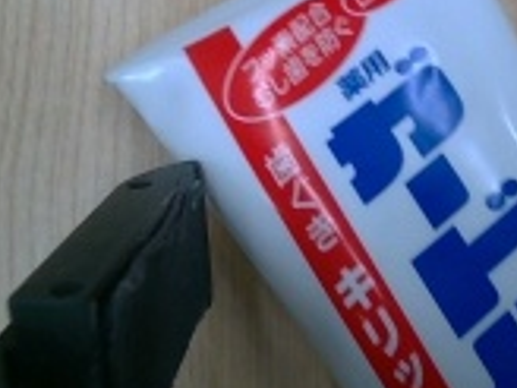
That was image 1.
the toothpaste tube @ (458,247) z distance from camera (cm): 8.4
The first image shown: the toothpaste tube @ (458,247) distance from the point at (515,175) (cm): 1.2
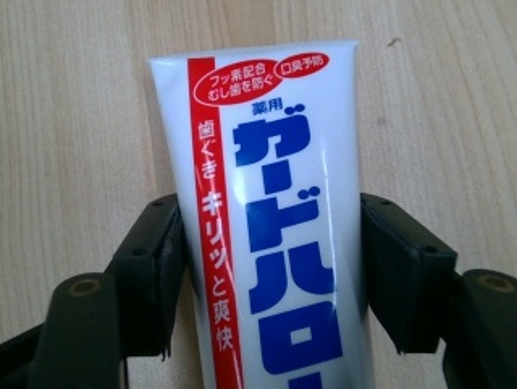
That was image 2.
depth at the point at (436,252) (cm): 6.8
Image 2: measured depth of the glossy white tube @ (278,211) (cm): 7.7
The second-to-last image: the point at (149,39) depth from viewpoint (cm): 11.7
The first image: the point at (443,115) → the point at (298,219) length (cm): 2.8
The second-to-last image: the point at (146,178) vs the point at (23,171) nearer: point at (146,178)
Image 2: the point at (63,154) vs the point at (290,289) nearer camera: point at (290,289)
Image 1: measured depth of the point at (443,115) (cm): 8.3
